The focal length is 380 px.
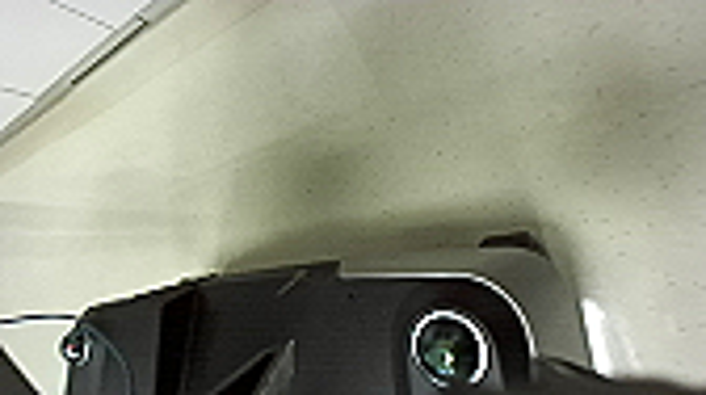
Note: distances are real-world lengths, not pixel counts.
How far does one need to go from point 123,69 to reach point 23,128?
23.27 inches

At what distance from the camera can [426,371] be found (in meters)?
0.268

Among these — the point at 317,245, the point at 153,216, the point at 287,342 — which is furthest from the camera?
the point at 153,216

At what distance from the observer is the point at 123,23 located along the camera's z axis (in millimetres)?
1017

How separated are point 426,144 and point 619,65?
265 millimetres

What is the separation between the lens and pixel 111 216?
3.469ft

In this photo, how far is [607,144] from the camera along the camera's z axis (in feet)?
1.552

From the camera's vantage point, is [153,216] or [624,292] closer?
[624,292]

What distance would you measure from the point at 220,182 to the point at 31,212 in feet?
3.212

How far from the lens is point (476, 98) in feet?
1.861

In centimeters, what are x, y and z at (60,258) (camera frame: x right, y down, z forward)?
(-91.4, 19.3, 119.1)

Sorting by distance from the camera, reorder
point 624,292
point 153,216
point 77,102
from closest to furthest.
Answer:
point 624,292
point 153,216
point 77,102

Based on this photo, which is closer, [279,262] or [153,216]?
[279,262]

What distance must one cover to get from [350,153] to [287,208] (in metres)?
0.167

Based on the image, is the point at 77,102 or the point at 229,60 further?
the point at 77,102

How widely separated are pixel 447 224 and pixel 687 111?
0.310m

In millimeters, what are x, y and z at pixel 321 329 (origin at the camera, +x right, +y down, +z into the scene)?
(-27, 116, 333)

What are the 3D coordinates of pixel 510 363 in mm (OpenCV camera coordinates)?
(104, 109, 249)

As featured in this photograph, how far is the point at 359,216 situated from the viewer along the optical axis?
0.647 metres

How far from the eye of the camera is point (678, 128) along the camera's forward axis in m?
0.439

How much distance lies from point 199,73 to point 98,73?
1.639 ft

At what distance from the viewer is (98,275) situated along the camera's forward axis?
3.492 ft

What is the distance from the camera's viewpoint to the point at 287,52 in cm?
76.9
